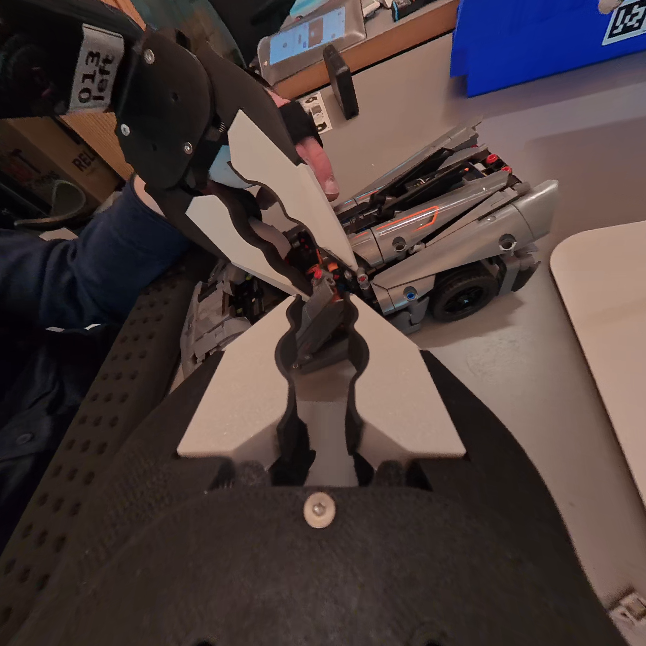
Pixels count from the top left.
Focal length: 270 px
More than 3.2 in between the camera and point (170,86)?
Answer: Yes.
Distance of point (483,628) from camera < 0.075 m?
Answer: Yes.
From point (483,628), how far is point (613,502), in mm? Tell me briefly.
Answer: Between point (483,628) and point (613,502), the distance is 151 mm.
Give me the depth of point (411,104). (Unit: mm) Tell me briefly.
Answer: Point (411,104) appears at a camera distance of 365 mm.
